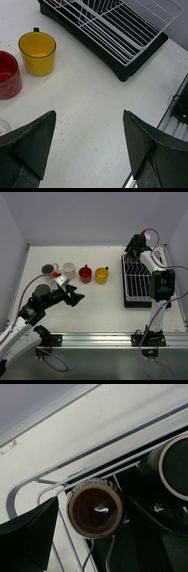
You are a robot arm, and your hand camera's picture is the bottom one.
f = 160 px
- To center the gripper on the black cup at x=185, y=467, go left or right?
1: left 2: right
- 2
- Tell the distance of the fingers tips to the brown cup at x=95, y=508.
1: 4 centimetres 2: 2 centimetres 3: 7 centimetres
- 2
